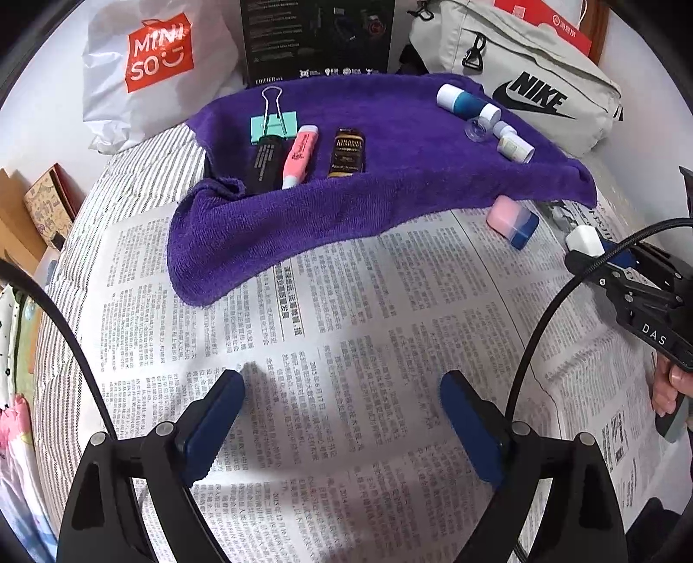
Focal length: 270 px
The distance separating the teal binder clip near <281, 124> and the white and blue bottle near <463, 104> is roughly 20.7 cm.
